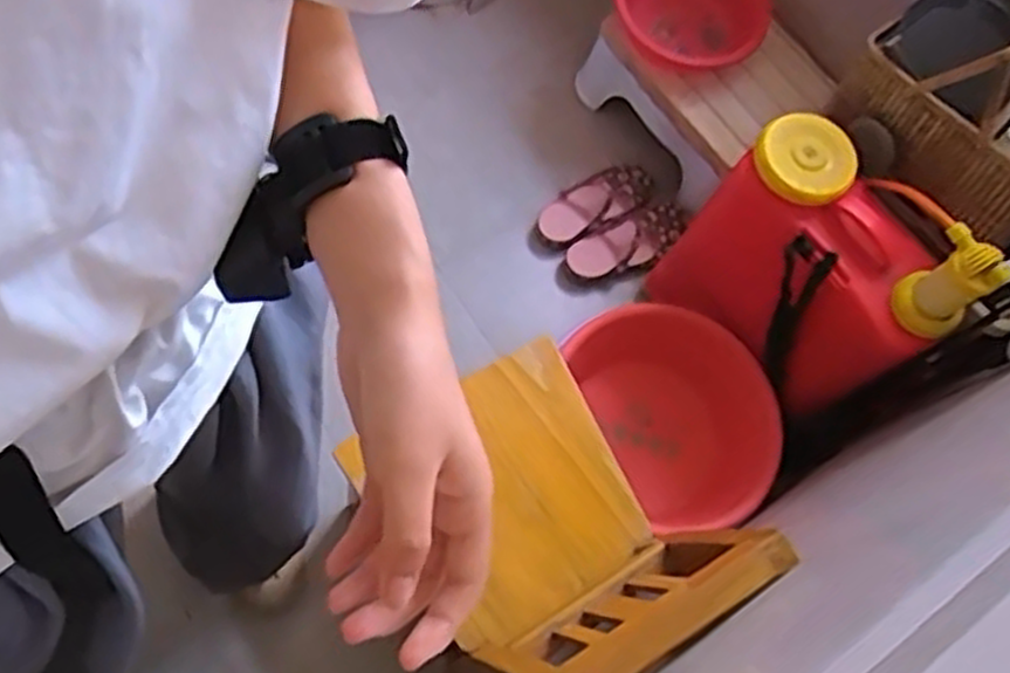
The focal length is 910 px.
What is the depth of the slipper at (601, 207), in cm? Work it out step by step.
Opposite edges: (536, 234), (649, 174)
Real size parallel to the image plane ~ 22.2 cm
Apparent size = sqrt((649 - 536)**2 + (234 - 174)**2) = 128 px
Distance = focal length * real size / apparent size = 910 * 22.2 / 128 = 157.8 cm
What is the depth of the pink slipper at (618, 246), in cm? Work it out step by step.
Opposite edges: (569, 273), (688, 214)
Real size parallel to the image plane ~ 22.6 cm
Apparent size = sqrt((688 - 569)**2 + (273 - 214)**2) = 133 px
Distance = focal length * real size / apparent size = 910 * 22.6 / 133 = 154.6 cm
